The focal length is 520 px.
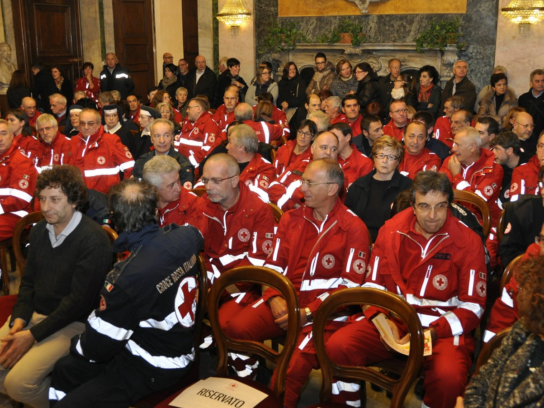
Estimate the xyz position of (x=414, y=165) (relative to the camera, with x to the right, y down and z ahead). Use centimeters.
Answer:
(134, -36, 481)

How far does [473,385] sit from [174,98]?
9885mm

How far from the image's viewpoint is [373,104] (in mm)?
6196

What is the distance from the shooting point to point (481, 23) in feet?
29.3

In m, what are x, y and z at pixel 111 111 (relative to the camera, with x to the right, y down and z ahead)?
(-1.83, -1.06, 5.98)

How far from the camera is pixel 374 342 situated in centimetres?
256

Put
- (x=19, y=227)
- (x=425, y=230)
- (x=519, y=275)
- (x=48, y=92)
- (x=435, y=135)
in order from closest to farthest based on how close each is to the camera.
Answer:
(x=519, y=275) < (x=425, y=230) < (x=19, y=227) < (x=435, y=135) < (x=48, y=92)

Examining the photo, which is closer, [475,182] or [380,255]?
[380,255]

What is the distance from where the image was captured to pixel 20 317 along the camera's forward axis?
2.83 metres

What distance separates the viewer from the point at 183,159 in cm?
505

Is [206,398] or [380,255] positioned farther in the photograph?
[380,255]

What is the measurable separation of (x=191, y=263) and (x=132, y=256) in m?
0.28

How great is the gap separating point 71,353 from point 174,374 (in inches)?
19.7

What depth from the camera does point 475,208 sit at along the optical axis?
4072 mm

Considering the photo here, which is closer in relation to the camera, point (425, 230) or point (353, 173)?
point (425, 230)

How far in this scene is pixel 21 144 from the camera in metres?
5.39

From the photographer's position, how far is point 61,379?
248 cm

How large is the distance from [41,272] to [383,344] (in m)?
1.87

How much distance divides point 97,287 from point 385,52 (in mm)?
8408

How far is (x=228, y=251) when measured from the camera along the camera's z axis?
340 centimetres

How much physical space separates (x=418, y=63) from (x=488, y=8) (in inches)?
57.6

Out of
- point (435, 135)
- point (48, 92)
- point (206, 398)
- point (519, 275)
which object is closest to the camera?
point (519, 275)

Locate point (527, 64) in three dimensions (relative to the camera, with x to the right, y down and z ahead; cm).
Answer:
(435, -238, 865)
